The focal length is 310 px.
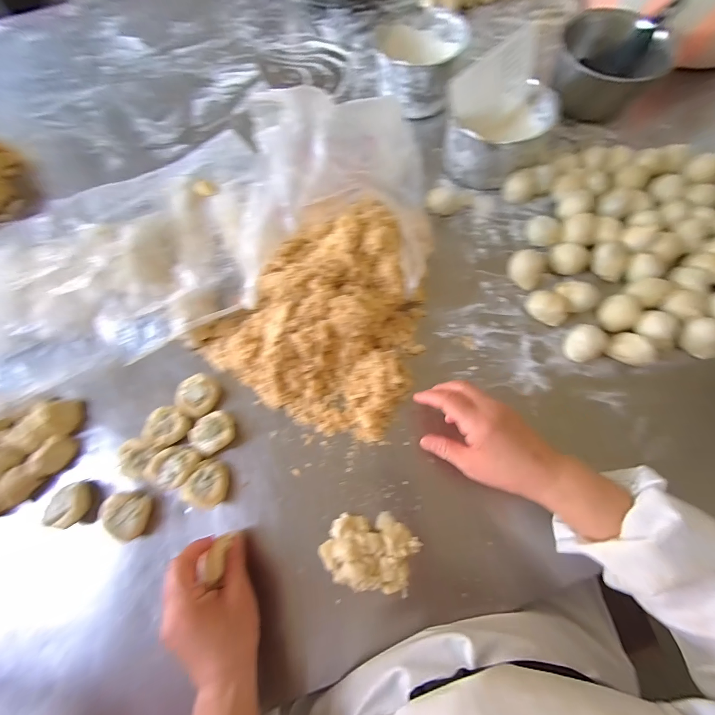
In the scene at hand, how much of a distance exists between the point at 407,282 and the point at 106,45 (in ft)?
2.95

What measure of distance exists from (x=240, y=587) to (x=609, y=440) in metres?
0.45

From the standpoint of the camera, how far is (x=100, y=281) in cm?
44.2

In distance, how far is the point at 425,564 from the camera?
47.2 centimetres

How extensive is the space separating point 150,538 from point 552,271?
643 mm

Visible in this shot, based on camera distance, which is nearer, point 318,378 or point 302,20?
point 318,378

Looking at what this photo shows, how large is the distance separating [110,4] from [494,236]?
1049 millimetres

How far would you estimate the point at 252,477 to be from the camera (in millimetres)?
391

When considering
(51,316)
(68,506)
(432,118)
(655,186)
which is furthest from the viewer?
(432,118)

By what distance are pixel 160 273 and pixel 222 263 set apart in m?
0.09

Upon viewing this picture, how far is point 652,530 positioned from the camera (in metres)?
0.23

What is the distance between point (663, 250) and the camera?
0.44 metres

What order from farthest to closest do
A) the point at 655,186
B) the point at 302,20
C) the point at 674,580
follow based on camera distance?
the point at 302,20
the point at 655,186
the point at 674,580

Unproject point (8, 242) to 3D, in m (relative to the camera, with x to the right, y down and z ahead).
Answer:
(-0.518, -0.170, 0.468)

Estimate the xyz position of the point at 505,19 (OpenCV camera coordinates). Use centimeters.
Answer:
(30.5, -69.9, 65.1)

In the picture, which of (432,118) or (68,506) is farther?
(432,118)

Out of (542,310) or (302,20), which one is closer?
(542,310)

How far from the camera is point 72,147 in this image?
593 millimetres

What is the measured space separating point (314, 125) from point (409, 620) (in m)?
0.66

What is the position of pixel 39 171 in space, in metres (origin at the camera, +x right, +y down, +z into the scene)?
(-0.584, -0.342, 0.579)

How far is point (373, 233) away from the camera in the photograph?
1.349 feet

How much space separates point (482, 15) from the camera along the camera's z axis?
2.236 feet

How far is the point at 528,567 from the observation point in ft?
1.44
